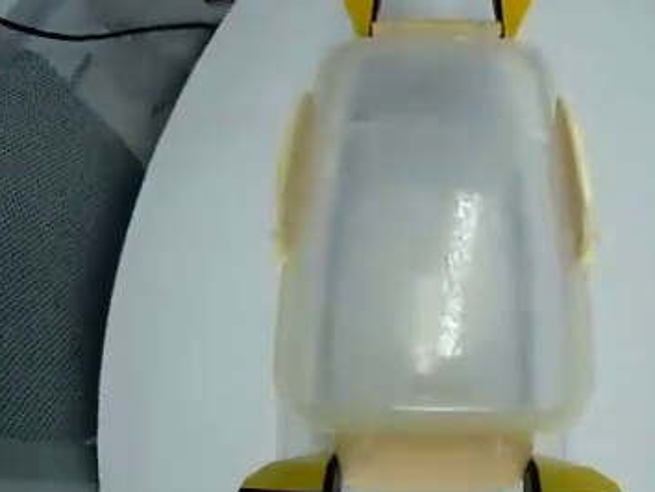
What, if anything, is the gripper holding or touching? Possibly the translucent container
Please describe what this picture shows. A translucent container with yellowish latches is seen from above on a white surface, with yellow and black gripper parts at the top and bottom edges and a gray textured object at the left.
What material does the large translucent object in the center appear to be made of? Plastic
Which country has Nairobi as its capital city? Kenya
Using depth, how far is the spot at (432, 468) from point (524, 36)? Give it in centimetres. ~31.4 centimetres
